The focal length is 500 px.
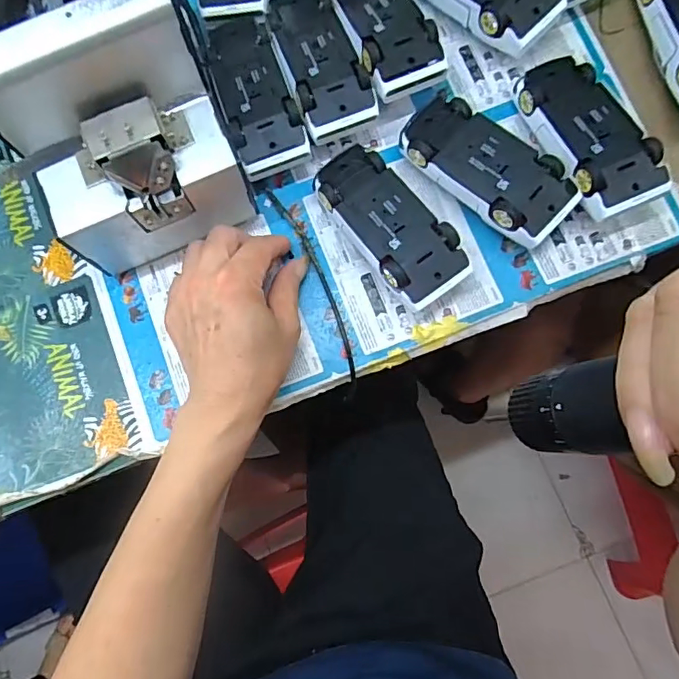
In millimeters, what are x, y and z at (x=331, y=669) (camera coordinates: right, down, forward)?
(-7, 284, 417)

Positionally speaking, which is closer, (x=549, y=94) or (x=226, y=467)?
(x=226, y=467)

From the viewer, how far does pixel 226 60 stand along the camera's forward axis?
0.384m

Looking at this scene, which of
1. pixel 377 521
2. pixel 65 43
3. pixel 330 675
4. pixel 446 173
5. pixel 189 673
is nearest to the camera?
pixel 65 43

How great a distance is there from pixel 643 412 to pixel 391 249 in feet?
0.748

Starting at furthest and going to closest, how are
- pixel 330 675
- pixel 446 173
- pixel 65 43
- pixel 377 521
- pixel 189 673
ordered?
1. pixel 377 521
2. pixel 330 675
3. pixel 446 173
4. pixel 189 673
5. pixel 65 43

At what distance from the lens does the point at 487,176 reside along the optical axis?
0.361m

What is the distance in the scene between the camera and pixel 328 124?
367mm

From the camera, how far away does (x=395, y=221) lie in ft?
1.156

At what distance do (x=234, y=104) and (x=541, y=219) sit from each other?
9.15 inches

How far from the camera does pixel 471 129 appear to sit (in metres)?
0.369

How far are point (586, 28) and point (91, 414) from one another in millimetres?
487

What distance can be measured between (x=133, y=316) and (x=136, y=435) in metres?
0.092

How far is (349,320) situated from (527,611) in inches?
33.11

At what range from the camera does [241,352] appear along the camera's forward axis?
30.6cm

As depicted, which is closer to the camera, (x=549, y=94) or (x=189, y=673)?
(x=189, y=673)

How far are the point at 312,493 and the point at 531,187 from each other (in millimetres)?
404

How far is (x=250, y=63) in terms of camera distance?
0.381m

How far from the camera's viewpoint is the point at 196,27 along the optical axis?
394mm

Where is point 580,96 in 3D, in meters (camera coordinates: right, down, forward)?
(0.171, -0.173, 0.379)

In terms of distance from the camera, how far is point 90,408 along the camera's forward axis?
1.197 feet

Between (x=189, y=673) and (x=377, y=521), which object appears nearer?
(x=189, y=673)

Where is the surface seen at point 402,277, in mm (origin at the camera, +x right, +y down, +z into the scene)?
(41, -41, 342)
